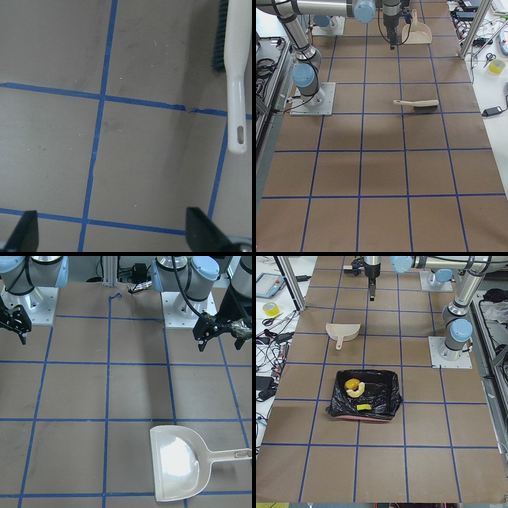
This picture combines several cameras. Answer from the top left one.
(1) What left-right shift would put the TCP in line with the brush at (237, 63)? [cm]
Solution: Approximately 21.7 centimeters to the right.
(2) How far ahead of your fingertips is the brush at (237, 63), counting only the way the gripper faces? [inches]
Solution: 9.5 inches.
